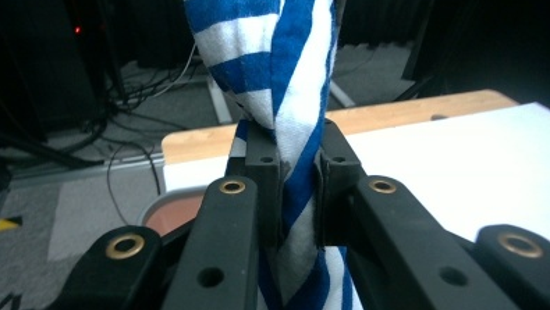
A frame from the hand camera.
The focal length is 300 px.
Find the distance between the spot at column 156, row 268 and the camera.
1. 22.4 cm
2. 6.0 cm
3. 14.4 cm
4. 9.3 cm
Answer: 2.
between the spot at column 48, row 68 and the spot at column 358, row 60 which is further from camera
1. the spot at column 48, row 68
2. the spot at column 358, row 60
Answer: 2.
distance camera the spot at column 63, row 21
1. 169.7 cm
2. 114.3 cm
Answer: 2.
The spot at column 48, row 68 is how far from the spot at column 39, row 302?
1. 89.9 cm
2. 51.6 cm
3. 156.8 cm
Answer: 1.
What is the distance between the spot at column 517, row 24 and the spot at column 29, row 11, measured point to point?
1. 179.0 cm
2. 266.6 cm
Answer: 1.
